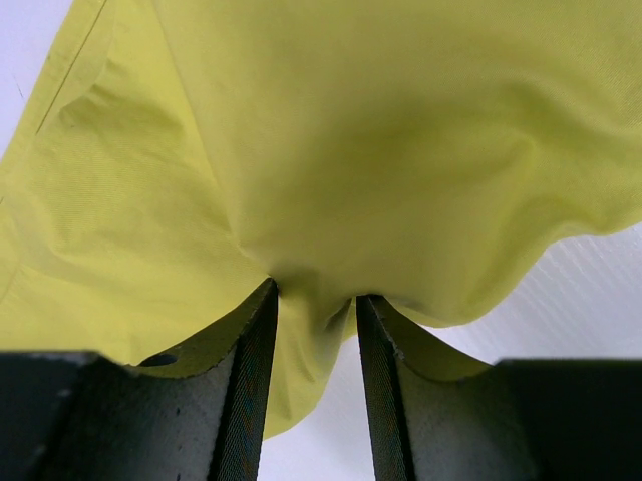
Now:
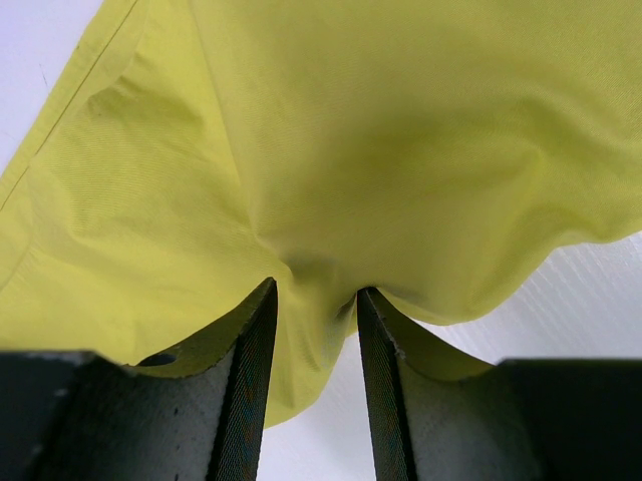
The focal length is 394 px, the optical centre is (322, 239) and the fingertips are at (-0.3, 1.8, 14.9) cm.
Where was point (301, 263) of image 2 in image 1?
[286, 272]
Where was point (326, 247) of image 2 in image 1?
[310, 254]
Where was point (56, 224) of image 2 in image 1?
[38, 241]
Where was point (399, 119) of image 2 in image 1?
[379, 115]
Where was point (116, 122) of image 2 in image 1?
[91, 133]
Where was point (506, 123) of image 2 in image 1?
[493, 112]
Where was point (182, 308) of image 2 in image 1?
[174, 319]
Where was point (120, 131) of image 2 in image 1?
[96, 142]
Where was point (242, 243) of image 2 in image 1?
[228, 251]
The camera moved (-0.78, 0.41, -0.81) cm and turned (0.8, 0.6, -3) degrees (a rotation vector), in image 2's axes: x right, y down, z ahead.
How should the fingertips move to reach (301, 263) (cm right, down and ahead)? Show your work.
In image 1: (286, 272)
Lens distortion: small
Corrected for the turn = (286, 272) rotated by (-0.8, -0.6, 3) degrees = (280, 276)
Disparity in x = 280 − 301 = -21 px
Pixels from centre = 280 − 322 = -42 px
Depth = (focal length × move right − pixels from centre × move ahead) / disparity = (394 × (-0.78) − (-42) × (-0.81)) / (-21) = (-307.32 − 34.02) / (-21) = -341.34 / (-21) = 16.3 cm
Right of the camera = (x − centre x) × depth / focal length = (301 − 322) × 16.3 / 394 = -0.9 cm
Down from the camera = (y − centre y) × depth / focal length = (263 − 239) × 16.3 / 394 = 1.0 cm
Offset = (right, down, depth) − fingertips = (-0.9, 1.0, 16.3) − (-0.3, 1.8, 14.9) = (-0.6, -0.8, 1.4) cm
Between the fingers? maybe
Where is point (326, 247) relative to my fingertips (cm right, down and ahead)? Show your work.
In image 1: (310, 254)
Lens distortion: small
Corrected for the turn = (310, 254) rotated by (-0.8, -0.6, 3) degrees = (305, 259)
Disparity in x = 305 − 326 = -21 px
Pixels from centre = 305 − 322 = -17 px
Depth = (focal length × move right − pixels from centre × move ahead) / disparity = (394 × (-0.78) − (-17) × (-0.81)) / (-21) = (-307.32 − 13.77) / (-21) = -321.09 / (-21) = 15.3 cm
Right of the camera = (x − centre x) × depth / focal length = (326 − 322) × 15.3 / 394 = 0.2 cm
Down from the camera = (y − centre y) × depth / focal length = (247 − 239) × 15.3 / 394 = 0.3 cm
Offset = (right, down, depth) − fingertips = (0.2, 0.3, 15.3) − (-0.3, 1.8, 14.9) = (0.5, -1.5, 0.4) cm
Between the fingers? maybe
